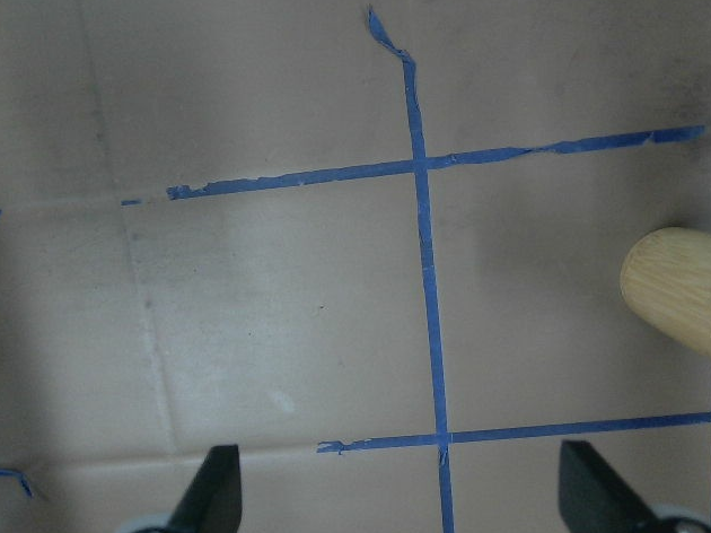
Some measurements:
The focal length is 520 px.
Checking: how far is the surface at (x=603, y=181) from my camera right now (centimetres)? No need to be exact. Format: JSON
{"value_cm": 41}
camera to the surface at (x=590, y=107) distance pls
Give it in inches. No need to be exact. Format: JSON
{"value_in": 16}
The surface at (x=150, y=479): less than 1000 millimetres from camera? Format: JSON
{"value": true}
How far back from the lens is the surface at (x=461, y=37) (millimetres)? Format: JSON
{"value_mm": 396}
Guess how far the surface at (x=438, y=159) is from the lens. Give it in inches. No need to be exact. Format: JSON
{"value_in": 16}
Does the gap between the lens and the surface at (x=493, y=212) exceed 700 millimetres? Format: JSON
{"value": false}
